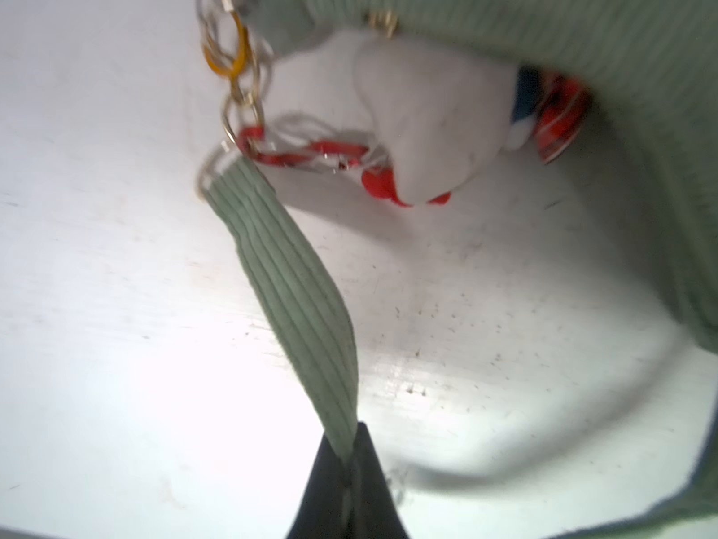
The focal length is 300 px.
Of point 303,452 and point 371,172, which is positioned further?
point 303,452

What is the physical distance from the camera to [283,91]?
0.400ft

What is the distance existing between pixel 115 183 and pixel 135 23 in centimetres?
6.2

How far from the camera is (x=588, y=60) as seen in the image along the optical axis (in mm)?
80

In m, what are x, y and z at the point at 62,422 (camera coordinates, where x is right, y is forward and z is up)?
(-0.143, 0.138, -0.069)

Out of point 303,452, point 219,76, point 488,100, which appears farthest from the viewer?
point 303,452

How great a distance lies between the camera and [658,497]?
15.7cm

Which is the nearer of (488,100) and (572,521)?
(488,100)

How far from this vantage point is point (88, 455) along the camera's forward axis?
0.462ft

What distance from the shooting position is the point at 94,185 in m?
0.126

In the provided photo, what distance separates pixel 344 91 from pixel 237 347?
0.114 metres

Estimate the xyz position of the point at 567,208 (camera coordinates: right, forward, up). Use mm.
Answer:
(90, 136, 25)

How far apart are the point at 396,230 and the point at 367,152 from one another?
0.108 feet

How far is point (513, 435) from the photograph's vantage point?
14.9cm

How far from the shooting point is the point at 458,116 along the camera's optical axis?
0.316 feet

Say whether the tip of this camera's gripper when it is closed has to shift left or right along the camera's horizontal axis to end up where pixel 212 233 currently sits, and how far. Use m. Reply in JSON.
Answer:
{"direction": "left", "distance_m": 0.061}

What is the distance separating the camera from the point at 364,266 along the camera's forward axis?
0.134 meters

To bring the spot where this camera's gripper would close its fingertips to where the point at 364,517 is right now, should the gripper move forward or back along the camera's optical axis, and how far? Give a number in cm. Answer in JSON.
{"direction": "back", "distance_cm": 3.4}

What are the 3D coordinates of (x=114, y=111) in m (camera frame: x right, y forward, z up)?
(-0.105, 0.123, 0.063)

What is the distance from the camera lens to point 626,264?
0.141 meters

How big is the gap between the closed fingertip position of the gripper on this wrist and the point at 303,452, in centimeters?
6.4

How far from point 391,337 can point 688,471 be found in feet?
0.523

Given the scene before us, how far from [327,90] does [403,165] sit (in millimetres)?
49

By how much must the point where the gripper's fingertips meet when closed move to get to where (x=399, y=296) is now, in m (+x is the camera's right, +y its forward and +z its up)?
(0.022, 0.041, 0.038)

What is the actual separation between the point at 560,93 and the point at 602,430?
144 millimetres

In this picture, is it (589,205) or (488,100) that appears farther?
(589,205)

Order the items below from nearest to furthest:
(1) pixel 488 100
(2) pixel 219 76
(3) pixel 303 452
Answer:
(1) pixel 488 100
(2) pixel 219 76
(3) pixel 303 452
